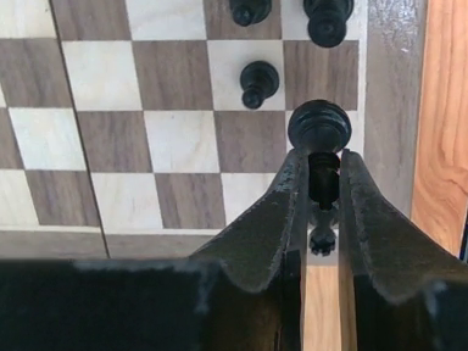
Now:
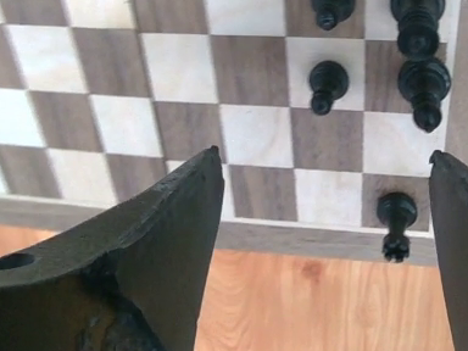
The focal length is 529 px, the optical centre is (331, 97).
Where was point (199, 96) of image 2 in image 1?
[122, 104]
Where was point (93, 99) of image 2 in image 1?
[12, 112]
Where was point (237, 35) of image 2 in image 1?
[159, 40]
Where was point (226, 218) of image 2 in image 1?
[154, 231]
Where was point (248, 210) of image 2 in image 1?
[175, 220]
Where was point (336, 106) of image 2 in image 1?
[263, 104]
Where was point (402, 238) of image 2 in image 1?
[328, 231]
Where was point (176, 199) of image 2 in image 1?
on the gripper
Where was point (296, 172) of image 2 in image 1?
[223, 177]
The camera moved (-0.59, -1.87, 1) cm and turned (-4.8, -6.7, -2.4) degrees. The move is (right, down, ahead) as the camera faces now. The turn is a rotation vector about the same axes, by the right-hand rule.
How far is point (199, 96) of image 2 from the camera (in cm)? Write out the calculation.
Match in image 1: (122, 104)
Lens distortion: small
Corrected for the turn = (122, 104) rotated by (4.8, 6.7, 2.4) degrees = (191, 53)
Disparity in y = 53 - 96 = -43 px
Pixels from centre = 53 - 97 = -44 px
Depth = (focal length · move down - pixels from centre · move ahead) / disparity = (529 · (-1.87) - (-44) · 1) / (-43) = (-989.23 - (-44)) / (-43) = -945.23 / (-43) = 22.0 cm
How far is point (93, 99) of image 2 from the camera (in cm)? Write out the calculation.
Match in image 1: (12, 112)
Lens distortion: small
Corrected for the turn = (12, 112) rotated by (4.8, 6.7, 2.4) degrees = (91, 57)
Disparity in y = 57 - 99 = -42 px
Pixels from centre = 57 - 97 = -40 px
Depth = (focal length · move down - pixels from centre · move ahead) / disparity = (529 · (-1.87) - (-40) · 1) / (-42) = (-989.23 - (-40)) / (-42) = -949.23 / (-42) = 22.6 cm
